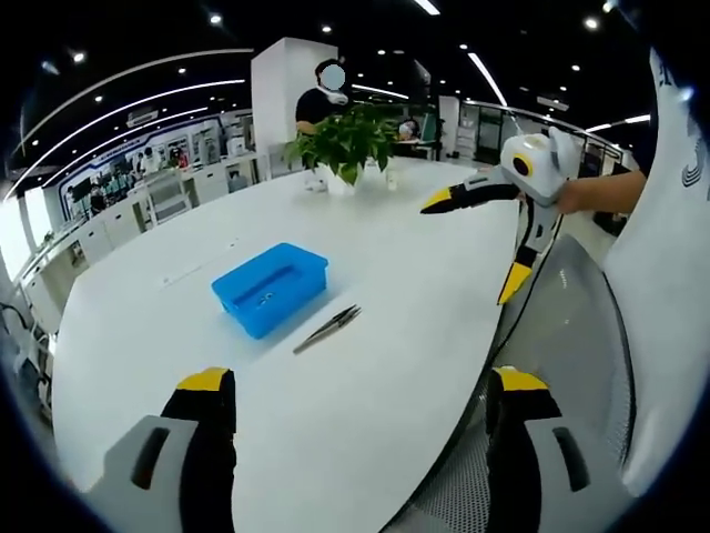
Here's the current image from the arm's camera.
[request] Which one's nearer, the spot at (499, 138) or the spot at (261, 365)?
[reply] The spot at (261, 365).
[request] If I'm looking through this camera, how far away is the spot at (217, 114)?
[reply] 13.0 ft.
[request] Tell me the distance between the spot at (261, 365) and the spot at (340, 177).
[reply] 2.1 ft.
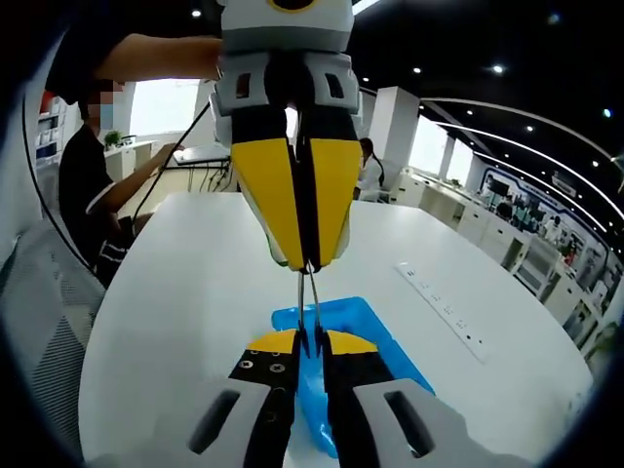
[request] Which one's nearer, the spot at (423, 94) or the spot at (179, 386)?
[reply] The spot at (179, 386).
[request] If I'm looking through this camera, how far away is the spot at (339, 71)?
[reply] 0.3 ft.
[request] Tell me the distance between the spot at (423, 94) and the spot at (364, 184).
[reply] 10.1 ft.
